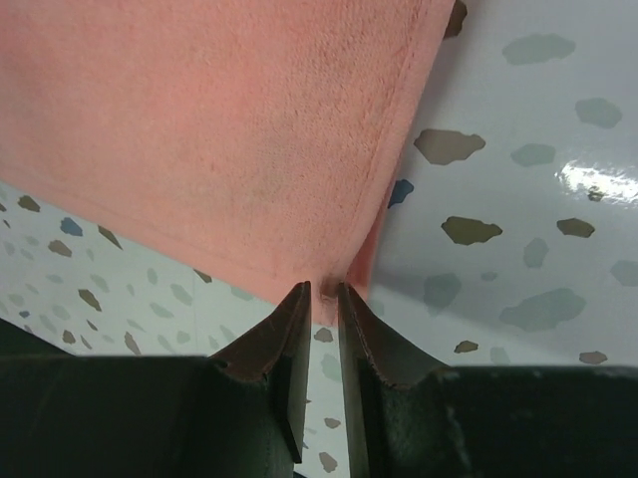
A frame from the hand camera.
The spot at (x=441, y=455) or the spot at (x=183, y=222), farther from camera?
spot at (x=183, y=222)
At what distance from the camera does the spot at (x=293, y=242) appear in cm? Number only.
16.2
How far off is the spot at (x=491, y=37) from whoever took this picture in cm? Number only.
10.6
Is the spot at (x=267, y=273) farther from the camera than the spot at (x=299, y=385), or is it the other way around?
spot at (x=267, y=273)
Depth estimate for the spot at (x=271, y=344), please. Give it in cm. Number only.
8.7
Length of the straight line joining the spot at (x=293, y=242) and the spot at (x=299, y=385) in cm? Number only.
7.8
